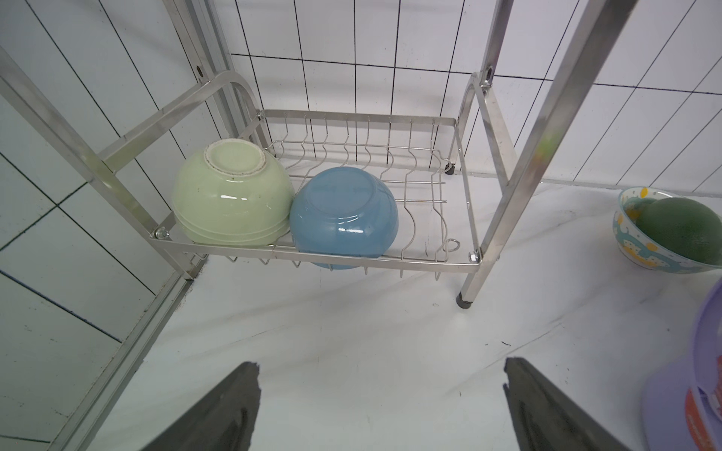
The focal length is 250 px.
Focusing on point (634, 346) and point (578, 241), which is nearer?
point (634, 346)

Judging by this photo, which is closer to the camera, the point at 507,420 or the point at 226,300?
the point at 507,420

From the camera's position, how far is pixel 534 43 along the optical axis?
11.90 inches

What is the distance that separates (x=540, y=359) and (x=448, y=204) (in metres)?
0.195

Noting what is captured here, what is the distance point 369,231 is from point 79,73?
30.3cm

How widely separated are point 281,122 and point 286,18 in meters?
0.117

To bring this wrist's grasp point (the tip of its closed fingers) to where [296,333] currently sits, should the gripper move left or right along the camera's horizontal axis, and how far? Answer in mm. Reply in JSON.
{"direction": "left", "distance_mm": 67}

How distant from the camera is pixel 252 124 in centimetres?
35.1

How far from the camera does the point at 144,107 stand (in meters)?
0.293

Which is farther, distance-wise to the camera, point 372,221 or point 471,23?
point 471,23

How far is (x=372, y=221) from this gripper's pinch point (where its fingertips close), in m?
0.136

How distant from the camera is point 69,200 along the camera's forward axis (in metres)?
0.201

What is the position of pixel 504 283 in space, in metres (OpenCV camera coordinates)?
(0.152, 0.062, 0.282)

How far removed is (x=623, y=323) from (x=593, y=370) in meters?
0.072

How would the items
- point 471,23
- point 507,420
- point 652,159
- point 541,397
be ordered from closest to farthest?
point 541,397
point 507,420
point 471,23
point 652,159

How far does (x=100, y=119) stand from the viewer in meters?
0.248

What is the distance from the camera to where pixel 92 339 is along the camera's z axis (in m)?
0.227

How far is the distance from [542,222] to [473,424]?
0.862 ft

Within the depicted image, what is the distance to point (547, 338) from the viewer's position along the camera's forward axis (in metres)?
0.247

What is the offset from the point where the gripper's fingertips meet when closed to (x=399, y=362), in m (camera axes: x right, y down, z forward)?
(0.028, 0.064, 0.131)

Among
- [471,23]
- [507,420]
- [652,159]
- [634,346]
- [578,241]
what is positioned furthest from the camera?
[652,159]

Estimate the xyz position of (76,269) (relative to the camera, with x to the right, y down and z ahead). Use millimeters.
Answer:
(-248, 35, 215)

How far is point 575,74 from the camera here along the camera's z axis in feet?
0.391

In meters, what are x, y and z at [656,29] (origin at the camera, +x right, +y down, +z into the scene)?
(0.333, -0.213, 0.290)

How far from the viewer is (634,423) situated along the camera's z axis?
20.4 centimetres

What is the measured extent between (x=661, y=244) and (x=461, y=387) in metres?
0.260

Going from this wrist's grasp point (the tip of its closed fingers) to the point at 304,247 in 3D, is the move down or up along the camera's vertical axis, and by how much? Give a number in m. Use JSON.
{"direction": "up", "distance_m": 0.033}
